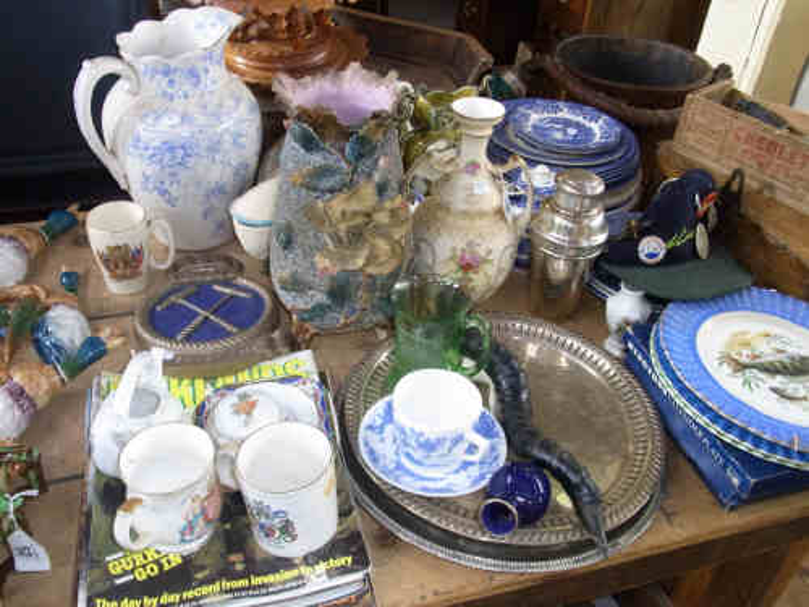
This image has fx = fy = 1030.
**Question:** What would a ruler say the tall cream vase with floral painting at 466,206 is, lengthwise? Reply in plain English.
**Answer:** Somewhere around 0.24 m.

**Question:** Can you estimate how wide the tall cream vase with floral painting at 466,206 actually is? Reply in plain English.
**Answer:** Maybe 0.13 m.

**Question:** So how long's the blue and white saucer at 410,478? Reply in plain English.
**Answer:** I make the blue and white saucer at 410,478 about 0.15 m.

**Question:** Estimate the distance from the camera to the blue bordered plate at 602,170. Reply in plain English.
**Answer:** The camera is 1.43 m from the blue bordered plate at 602,170.

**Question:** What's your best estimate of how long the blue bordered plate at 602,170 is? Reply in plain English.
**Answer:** Around 0.21 m, longest side.

